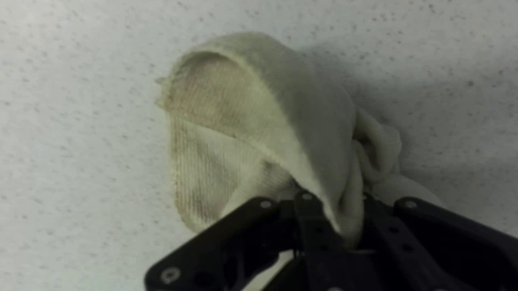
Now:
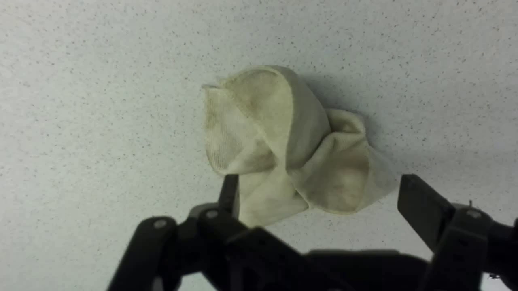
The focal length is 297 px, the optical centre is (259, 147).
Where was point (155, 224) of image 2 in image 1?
on the gripper
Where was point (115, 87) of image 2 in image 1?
[114, 125]
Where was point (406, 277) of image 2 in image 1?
on the gripper
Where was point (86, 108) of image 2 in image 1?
[77, 168]
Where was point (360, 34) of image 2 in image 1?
out of view
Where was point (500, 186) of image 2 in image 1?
out of view
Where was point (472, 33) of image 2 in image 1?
out of view
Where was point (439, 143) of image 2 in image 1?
out of view
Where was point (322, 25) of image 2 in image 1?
out of view
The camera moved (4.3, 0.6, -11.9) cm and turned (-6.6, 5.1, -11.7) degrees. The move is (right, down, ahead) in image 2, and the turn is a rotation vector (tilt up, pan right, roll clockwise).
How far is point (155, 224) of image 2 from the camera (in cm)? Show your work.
In image 1: it moves with the camera, so can't triangulate
Estimated depth ~ 10.7 cm
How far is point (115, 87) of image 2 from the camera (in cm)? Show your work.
In image 1: (114, 125)
Lens distortion: small
With the camera's turn undone = (114, 125) rotated by (6.6, -5.1, 11.7) degrees = (88, 54)
Disparity in y = 54 - 87 = -33 px
Pixels from centre = 54 - 147 = -93 px
Depth = (focal length * move down - pixels from centre * move ahead) / disparity = (297 * 0.6 - (-93) * (-11.9)) / (-33) = (178.2 - 1106.7) / (-33) = -928.5 / (-33) = 28.1 cm
